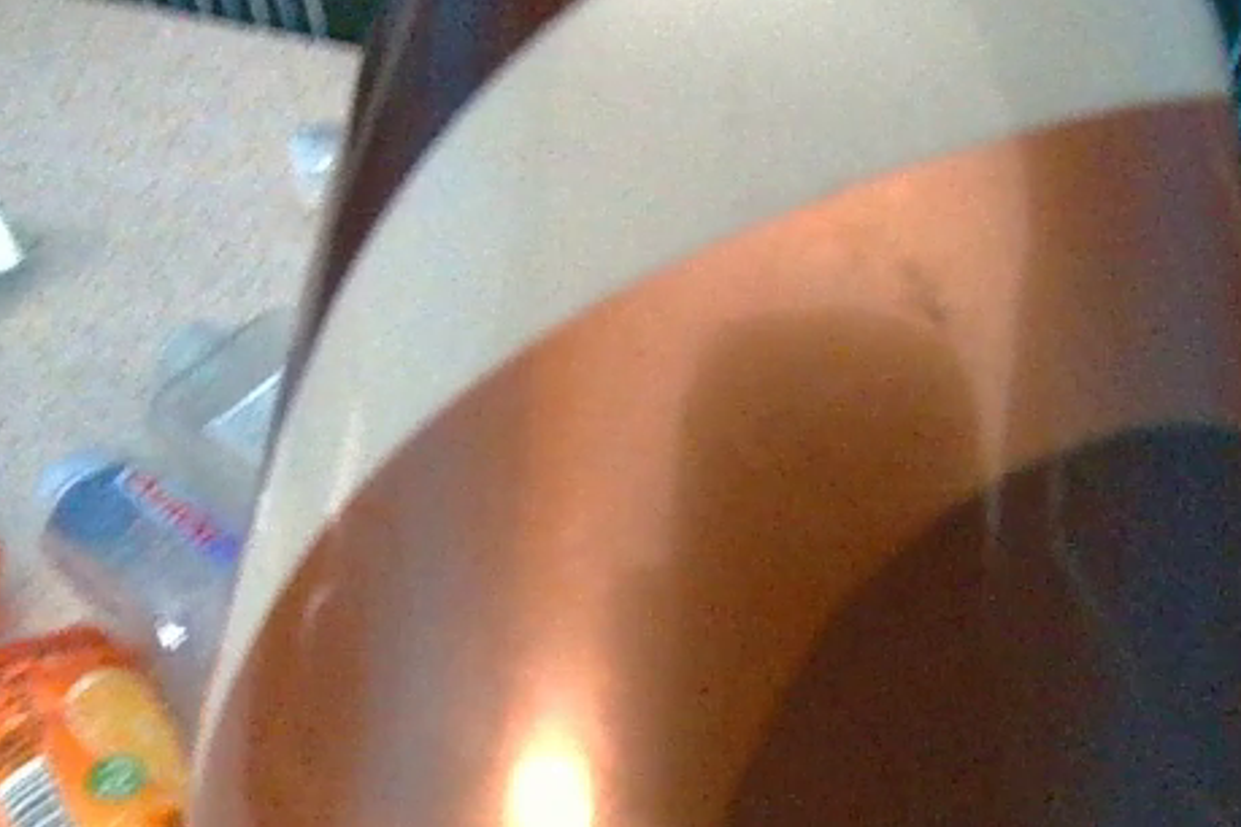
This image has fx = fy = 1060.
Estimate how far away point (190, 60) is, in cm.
62.4
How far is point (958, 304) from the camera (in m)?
0.060
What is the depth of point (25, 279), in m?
0.519
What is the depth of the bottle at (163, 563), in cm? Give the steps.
Physical size ≈ 5.3 cm
Edges: (105, 609), (220, 519)
Apparent size = √((220 − 105)² + (609 − 519)²) = 146 px
Distance from the camera = focal length × physical size ÷ apparent size = 1060 × 5.3 ÷ 146 = 38.5 cm
